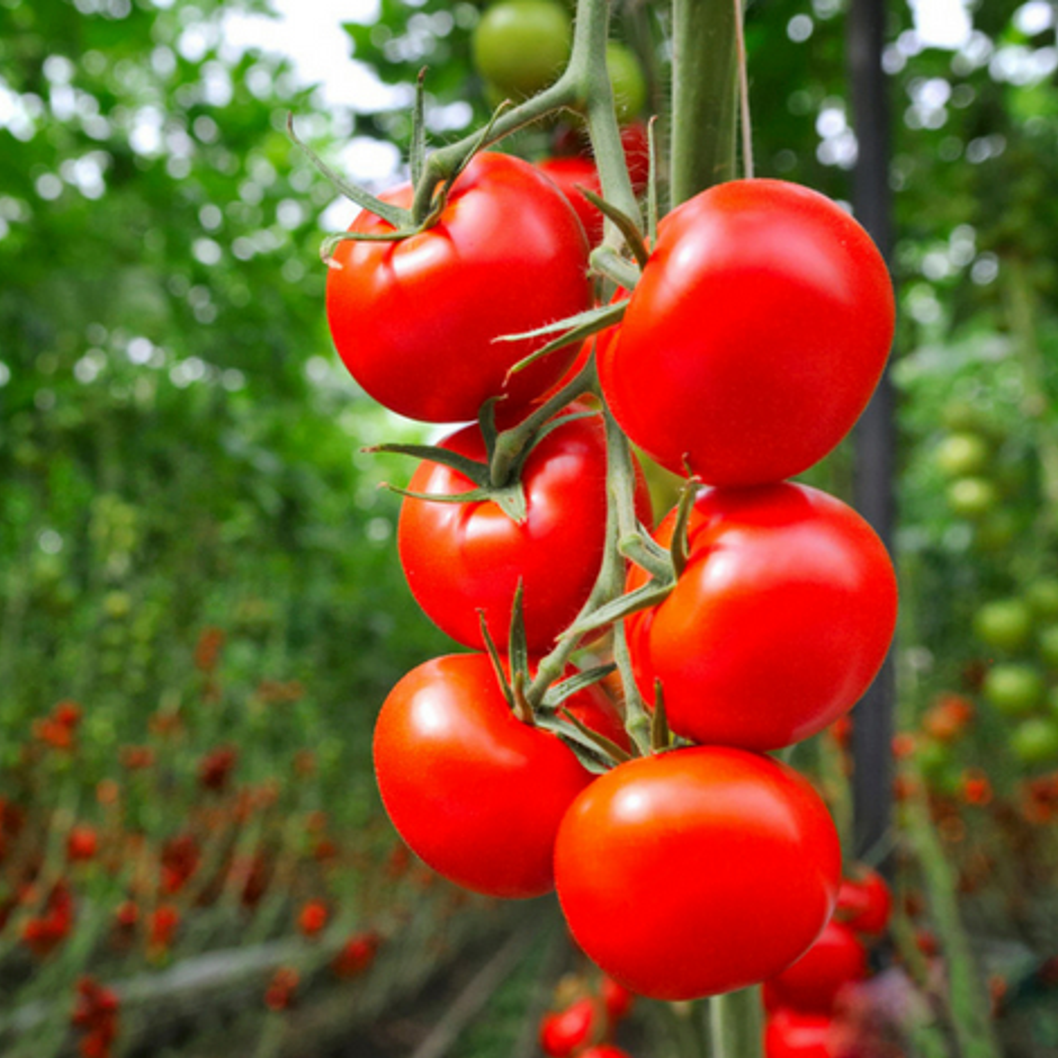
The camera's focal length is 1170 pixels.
If I'm looking through this camera, how far away is the red tomato near (750, 334)? Answer: 26.2 centimeters
How much is the width of the red tomato near (750, 334)? Answer: 7.0 centimeters
